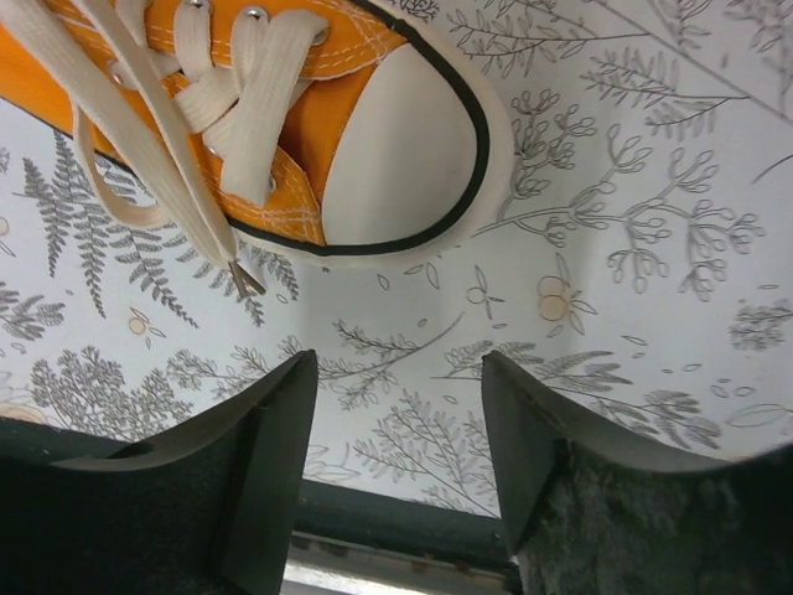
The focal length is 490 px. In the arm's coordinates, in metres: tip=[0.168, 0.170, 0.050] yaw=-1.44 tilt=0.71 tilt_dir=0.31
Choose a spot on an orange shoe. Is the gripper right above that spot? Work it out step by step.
Orange shoe: pixel (320, 130)
Going straight down, the gripper lands at: (416, 330)
Gap right in the picture ~ -0.022 m
Gap up in the picture ~ 0.068 m
Picture right, in the arm's axes = (cos(yaw), sin(yaw)) = (cos(-1.44), sin(-1.44)) = (0.130, -0.991)
Picture up, in the arm's axes = (-sin(yaw), cos(yaw)) = (0.991, 0.130)
Move = gap right * picture right + gap up * picture up = -0.022 * (0.130, -0.991) + 0.068 * (0.991, 0.130) = (0.065, 0.031) m
New position = tip + move = (0.168, 0.170) + (0.065, 0.031) = (0.233, 0.201) m
Length of the move = sqrt(0.065**2 + 0.031**2) = 0.072 m
Lined up (within 0.02 m)? 0.072 >= 0.02, so no
